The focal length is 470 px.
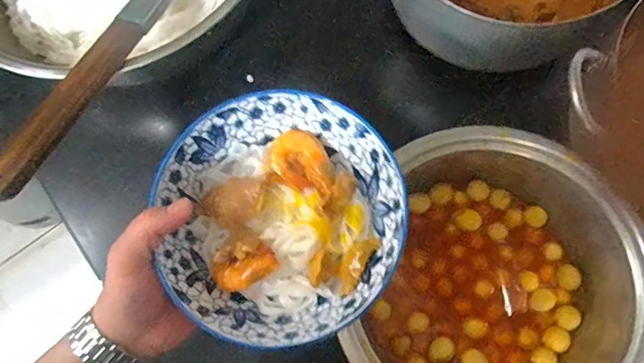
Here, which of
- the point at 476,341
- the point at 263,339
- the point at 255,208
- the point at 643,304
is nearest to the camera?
the point at 263,339

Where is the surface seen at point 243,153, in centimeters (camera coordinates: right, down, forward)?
(-6.2, -2.2, 36.8)

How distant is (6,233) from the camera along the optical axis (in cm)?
138.0

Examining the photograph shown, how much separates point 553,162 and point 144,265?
1.175 ft

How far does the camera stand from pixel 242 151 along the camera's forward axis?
1.207 ft

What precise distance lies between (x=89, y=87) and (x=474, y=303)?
17.47 inches

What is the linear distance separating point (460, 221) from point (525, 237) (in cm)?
6.8

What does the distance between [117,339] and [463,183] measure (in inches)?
14.54

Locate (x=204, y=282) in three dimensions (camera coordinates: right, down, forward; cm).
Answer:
(-8.6, 7.4, 34.2)

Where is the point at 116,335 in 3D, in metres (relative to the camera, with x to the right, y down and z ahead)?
(-0.137, 0.103, 0.312)

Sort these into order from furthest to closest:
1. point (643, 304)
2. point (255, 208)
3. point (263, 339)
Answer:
point (643, 304), point (255, 208), point (263, 339)

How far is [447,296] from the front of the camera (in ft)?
1.612

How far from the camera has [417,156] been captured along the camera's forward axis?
0.436m

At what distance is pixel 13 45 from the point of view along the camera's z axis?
0.635 metres

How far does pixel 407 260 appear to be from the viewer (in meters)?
0.500

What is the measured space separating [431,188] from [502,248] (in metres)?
0.097

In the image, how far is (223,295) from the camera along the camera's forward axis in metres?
0.345

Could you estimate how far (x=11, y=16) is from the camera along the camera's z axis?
59.0 cm

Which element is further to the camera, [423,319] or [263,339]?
[423,319]

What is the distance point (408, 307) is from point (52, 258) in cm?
128.1

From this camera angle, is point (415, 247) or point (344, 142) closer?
point (344, 142)

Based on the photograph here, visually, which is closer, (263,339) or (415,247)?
(263,339)

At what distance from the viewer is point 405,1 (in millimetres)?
578
